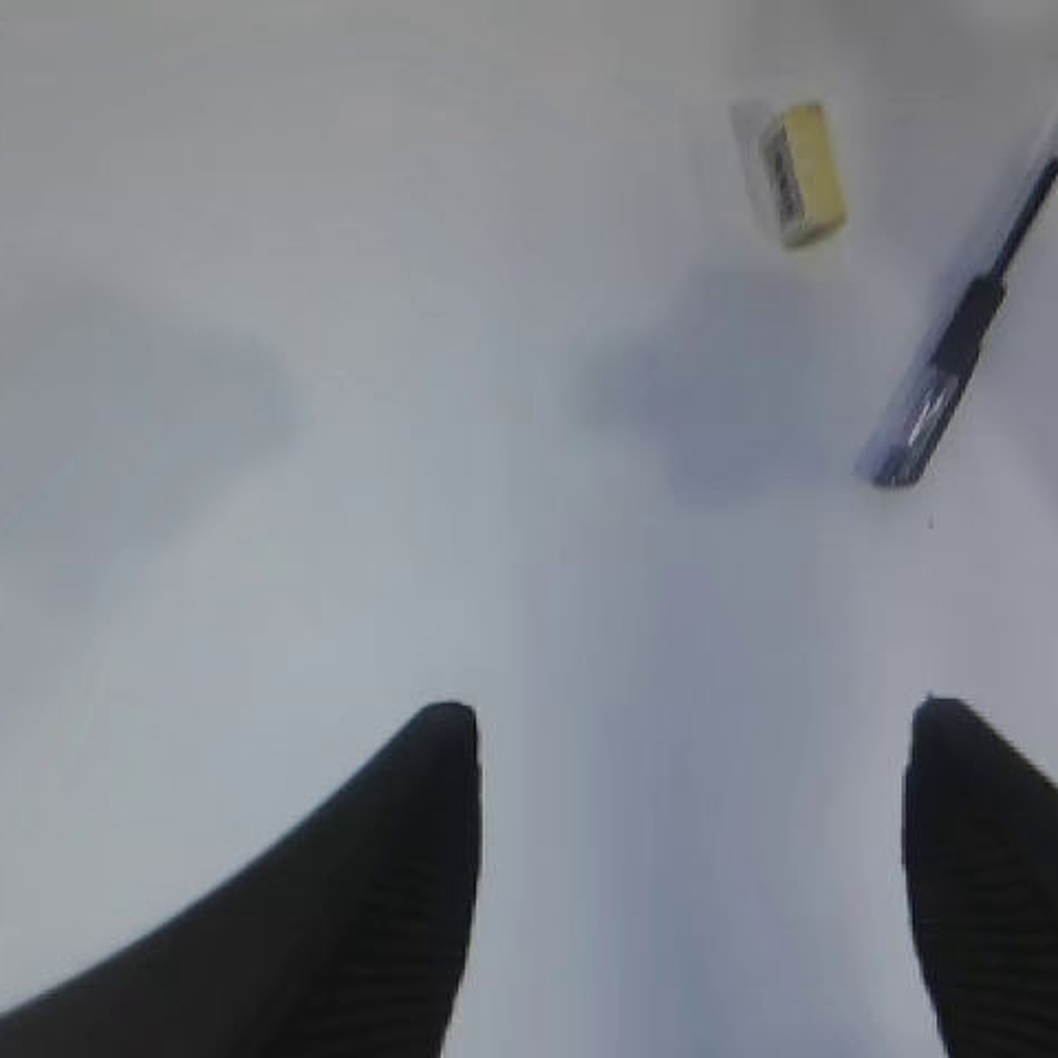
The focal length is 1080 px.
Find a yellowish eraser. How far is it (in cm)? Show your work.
Pixel: (799, 159)
Opposite edges: (788, 110), (817, 239)
Size in the image = sqrt((817 - 788)^2 + (239 - 110)^2) = 132 px
Actual size: about 3.5 cm
Depth = focal length * actual size / size in the image = 1080 * 3.5 / 132 = 28.6 cm
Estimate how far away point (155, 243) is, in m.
0.28
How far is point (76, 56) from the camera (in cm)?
27.8
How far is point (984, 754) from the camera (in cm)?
10.3
